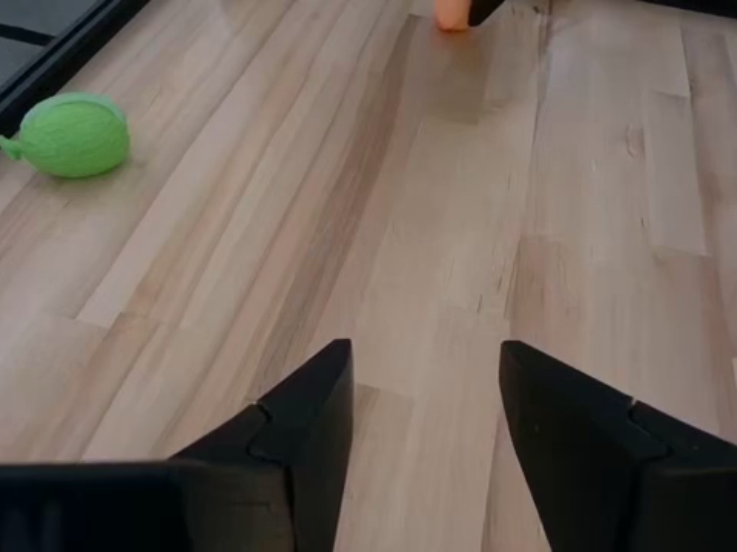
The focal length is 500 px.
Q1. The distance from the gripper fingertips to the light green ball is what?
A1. Around 33.2 centimeters, I'd say.

